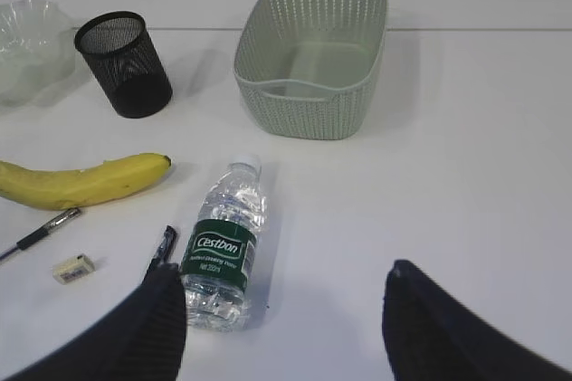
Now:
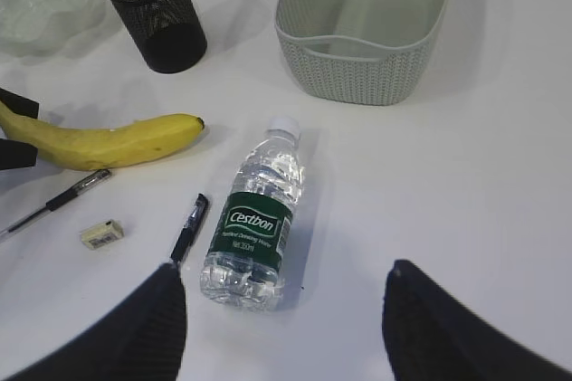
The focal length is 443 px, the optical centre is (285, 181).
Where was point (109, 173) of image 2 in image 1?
[79, 211]
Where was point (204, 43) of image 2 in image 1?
[169, 91]
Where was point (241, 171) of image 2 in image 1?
[206, 201]
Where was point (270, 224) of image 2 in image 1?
[234, 247]
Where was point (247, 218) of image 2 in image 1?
[213, 242]
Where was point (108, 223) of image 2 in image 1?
[79, 257]
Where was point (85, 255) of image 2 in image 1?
[56, 289]
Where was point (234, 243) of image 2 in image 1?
[202, 266]
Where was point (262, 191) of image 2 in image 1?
[226, 218]
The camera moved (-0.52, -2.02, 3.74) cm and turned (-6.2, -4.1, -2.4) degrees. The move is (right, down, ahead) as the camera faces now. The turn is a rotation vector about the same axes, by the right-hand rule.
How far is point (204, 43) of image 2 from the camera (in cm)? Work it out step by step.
In image 1: (169, 91)
Lens distortion: small
With the camera's turn undone = (169, 91) rotated by (6.2, 4.1, 2.4) degrees = (204, 37)
Disparity in y = 37 - 43 = -6 px, too small to triangulate
Estimated depth: about 53.7 cm
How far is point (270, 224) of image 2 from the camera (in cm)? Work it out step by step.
In image 1: (234, 247)
Lens distortion: small
With the camera's turn undone = (234, 247) rotated by (6.2, 4.1, 2.4) degrees = (265, 197)
Disparity in y = 197 - 224 = -27 px
Pixels from centre = 197 - 181 = 16 px
Depth = (focal length * move down - pixels from centre * move ahead) / disparity = (443 * (-2.02) - 16 * 3.74) / (-27) = (-894.86 - 59.84) / (-27) = -954.7 / (-27) = 35.4 cm
